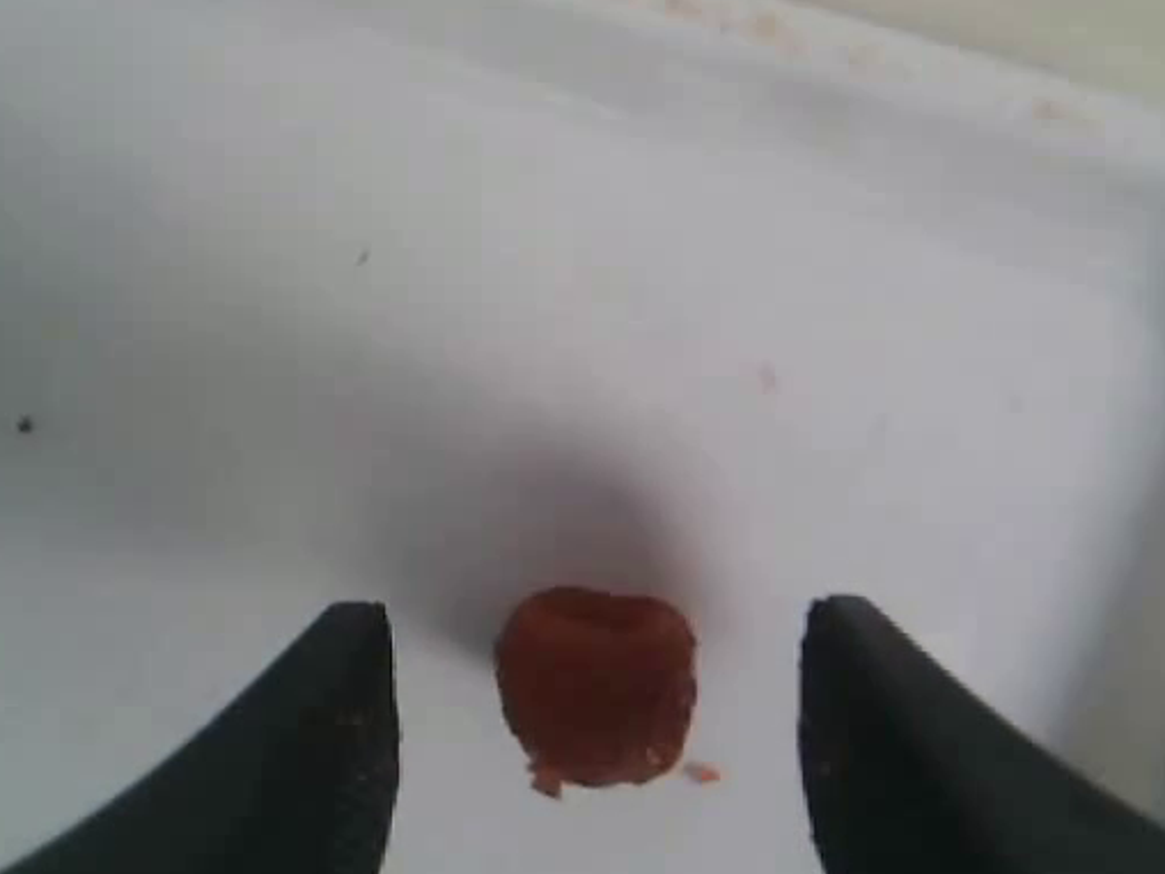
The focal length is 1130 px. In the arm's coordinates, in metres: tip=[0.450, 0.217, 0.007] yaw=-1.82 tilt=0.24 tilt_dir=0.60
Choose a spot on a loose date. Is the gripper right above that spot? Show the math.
Loose date: pixel (595, 682)
Spot straight below the gripper: (611, 660)
Error right in the picture ≈ -0.001 m
Error up in the picture ≈ -0.002 m
Picture right, in the arm's axes = (cos(yaw), sin(yaw)) = (cos(-1.82), sin(-1.82)) = (-0.247, -0.969)
Picture up, in the arm's axes = (-sin(yaw), cos(yaw)) = (0.969, -0.247)
Move = error right * picture right + error up * picture up = -0.001 * (-0.247, -0.969) + (-0.002) * (0.969, -0.247) = (-0.002, 0.001) m
New position = tip + move = (0.450, 0.217) + (-0.002, 0.001) = (0.448, 0.218) m
Length of the move = sqrt((-0.002)^2 + 0.001^2) = 0.002 m
Lined up (within 0.02 m)? 0.002 < 0.02, so yes
